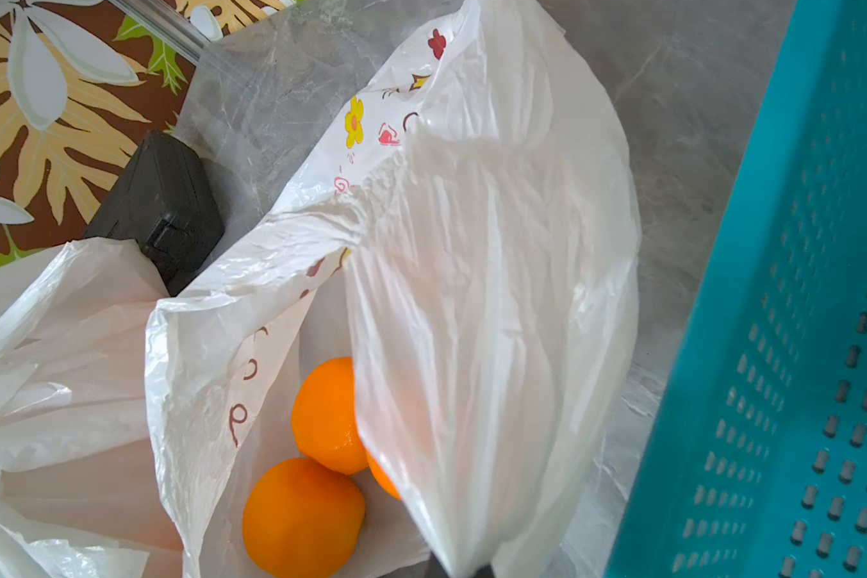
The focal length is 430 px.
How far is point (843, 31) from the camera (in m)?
0.14
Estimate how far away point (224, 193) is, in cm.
53.9
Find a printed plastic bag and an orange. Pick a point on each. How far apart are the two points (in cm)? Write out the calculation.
Printed plastic bag: at (31, 539), depth ≈ 24.3 cm
Orange: at (305, 509), depth ≈ 26.3 cm
Difference across the image ≈ 14.8 cm
Depth difference = 26.3 − 24.3 = 2.0 cm
Straight-line distance = √(difference across the image² + depth difference²) = √(14.8² + 2.0²) = 14.9 cm
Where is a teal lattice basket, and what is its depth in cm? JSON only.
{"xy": [843, 549], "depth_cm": 17.7}
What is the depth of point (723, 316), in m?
0.13
